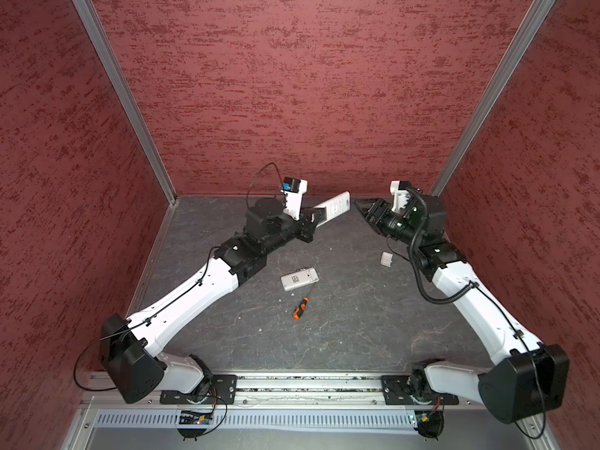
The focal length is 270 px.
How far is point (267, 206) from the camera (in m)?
0.528
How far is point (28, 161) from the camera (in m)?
0.585
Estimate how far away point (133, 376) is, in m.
0.400
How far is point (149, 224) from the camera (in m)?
1.093
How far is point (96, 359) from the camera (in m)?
0.789
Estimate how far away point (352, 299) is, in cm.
93.1
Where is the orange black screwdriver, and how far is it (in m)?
(301, 308), 0.887 m
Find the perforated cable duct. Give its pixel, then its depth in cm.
(168, 418), 71.4 cm
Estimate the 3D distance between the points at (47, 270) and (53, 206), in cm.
15.1
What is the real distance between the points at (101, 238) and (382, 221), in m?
0.800
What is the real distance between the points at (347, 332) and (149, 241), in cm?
83.4
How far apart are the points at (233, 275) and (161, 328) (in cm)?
13.9
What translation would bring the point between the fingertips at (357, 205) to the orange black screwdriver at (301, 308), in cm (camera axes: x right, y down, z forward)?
-15.1, 32.6, 13.1
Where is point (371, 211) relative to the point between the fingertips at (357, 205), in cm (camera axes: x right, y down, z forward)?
1.4, 2.0, -8.6
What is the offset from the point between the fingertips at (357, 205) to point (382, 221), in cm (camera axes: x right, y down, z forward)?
4.0, 4.5, -8.4
